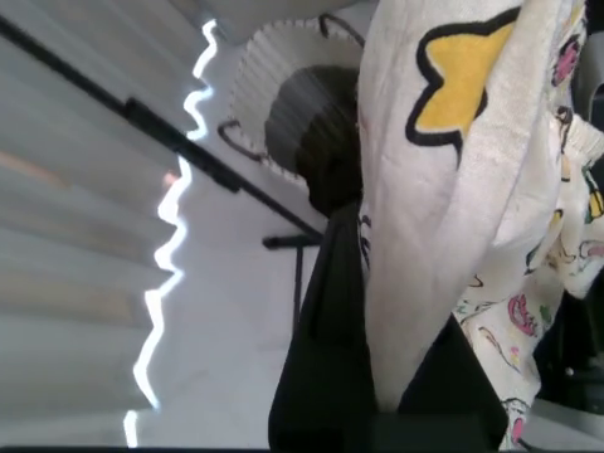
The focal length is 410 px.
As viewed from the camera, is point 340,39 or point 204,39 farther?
point 204,39

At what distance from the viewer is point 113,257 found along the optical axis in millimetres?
1222

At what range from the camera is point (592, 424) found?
647mm

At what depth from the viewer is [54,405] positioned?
3.422 feet

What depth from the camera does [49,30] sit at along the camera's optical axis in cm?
110.5

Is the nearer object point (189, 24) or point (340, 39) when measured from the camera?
point (340, 39)

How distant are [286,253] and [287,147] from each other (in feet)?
1.094

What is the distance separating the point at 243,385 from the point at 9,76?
1000 millimetres

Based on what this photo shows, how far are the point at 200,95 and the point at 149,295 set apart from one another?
31.34 inches

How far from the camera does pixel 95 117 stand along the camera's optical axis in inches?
47.83

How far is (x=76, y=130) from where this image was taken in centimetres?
115.8

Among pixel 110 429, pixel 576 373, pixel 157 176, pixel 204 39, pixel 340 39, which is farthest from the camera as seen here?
pixel 204 39

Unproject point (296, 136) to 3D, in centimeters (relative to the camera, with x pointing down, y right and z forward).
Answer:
(-26.3, -1.4, 120.2)

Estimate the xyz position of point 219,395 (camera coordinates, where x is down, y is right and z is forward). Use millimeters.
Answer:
(504, -243, 1226)

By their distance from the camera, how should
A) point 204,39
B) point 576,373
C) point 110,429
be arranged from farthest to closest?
point 204,39
point 110,429
point 576,373

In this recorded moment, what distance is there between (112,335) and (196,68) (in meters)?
1.027

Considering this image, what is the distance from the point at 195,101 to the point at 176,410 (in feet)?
3.596

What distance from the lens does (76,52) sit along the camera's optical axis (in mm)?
1171

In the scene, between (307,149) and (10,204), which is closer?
(10,204)

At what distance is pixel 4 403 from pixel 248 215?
2.612 feet

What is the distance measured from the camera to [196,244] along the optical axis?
4.762ft

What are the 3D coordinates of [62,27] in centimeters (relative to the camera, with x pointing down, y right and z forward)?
(-54.0, -64.6, 113.7)

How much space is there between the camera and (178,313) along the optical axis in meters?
1.383
